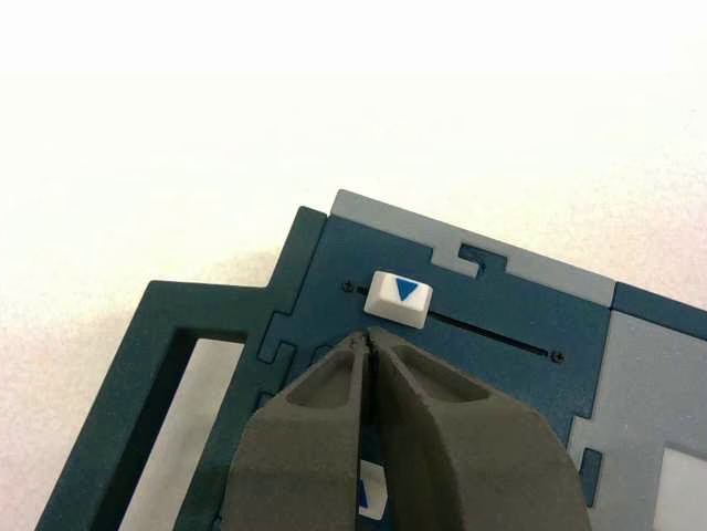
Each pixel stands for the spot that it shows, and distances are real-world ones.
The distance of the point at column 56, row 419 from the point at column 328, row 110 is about 21.3 centimetres.
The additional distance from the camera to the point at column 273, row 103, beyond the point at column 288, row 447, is 20.0 centimetres.
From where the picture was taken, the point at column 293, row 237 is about 16.0 centimetres away.
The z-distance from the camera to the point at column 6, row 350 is 22.5 centimetres.
